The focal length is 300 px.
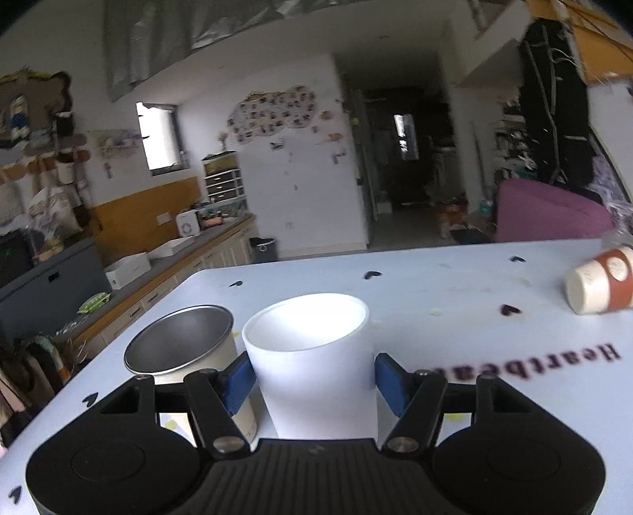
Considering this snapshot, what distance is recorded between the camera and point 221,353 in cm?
17.0

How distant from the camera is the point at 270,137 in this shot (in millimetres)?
2472

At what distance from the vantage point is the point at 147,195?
2.116 m

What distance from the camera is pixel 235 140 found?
254.4 centimetres

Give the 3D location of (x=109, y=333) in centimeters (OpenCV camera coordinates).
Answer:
(-100.2, 21.3, 117.2)

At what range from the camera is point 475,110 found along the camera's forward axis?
1.849 m

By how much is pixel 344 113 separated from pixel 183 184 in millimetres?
1664

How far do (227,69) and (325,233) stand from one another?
180.3 cm

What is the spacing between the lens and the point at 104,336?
1138 mm

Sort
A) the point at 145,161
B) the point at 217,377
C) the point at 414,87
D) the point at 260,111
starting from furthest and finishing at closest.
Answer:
the point at 414,87 → the point at 260,111 → the point at 145,161 → the point at 217,377

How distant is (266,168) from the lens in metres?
2.615

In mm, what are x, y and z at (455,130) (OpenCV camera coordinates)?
(1279, -1453, 2214)

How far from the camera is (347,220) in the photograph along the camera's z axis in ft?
8.848

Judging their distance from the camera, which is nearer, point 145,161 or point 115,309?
point 115,309

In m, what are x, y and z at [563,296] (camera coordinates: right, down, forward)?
(0.320, 0.009, 0.281)

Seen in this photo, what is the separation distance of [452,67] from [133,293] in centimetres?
278.9

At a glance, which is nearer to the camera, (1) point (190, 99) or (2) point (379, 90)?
(1) point (190, 99)

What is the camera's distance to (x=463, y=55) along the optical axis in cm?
135.6

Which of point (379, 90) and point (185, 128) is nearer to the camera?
point (185, 128)

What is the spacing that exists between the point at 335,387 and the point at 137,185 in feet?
8.354

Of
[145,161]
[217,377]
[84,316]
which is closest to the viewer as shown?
[217,377]

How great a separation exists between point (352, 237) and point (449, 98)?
167.2 cm

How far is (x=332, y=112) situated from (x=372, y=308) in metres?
2.473
